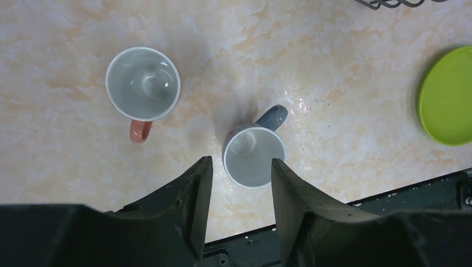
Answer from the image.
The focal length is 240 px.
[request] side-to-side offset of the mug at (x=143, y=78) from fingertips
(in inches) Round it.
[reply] left 5 inches
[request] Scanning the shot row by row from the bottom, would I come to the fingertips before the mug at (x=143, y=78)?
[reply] yes
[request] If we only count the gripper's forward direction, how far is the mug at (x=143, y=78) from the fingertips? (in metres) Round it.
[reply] about 0.16 metres
